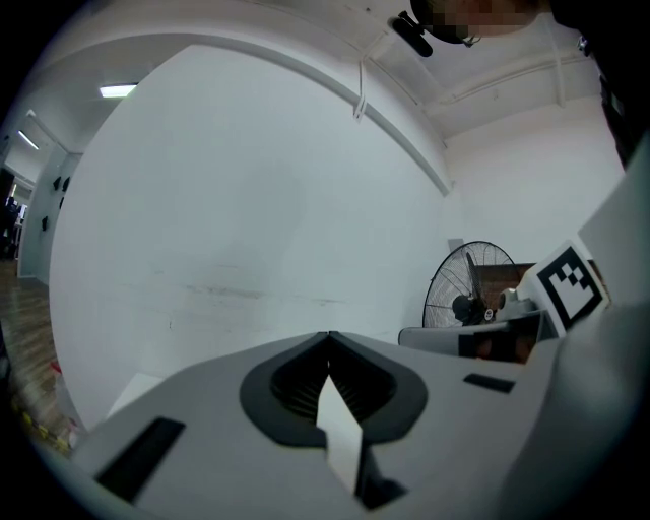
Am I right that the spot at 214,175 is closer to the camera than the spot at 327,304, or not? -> yep
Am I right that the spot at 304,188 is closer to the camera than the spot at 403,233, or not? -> yep
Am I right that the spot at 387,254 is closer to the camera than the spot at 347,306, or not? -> nope
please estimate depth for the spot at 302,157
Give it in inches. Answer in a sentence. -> It's about 19.1 inches away.
